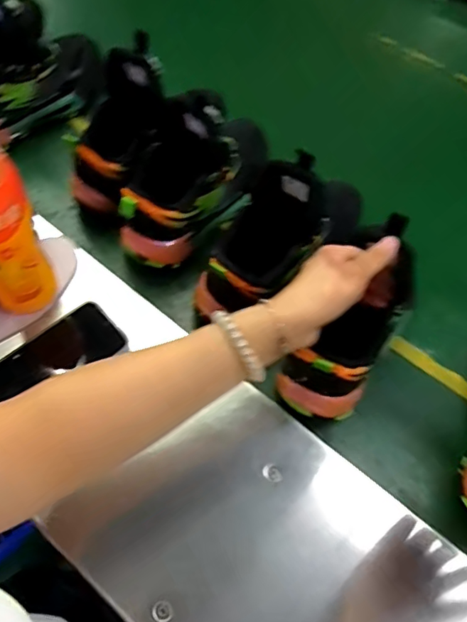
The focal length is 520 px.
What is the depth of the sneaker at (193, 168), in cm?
60.2
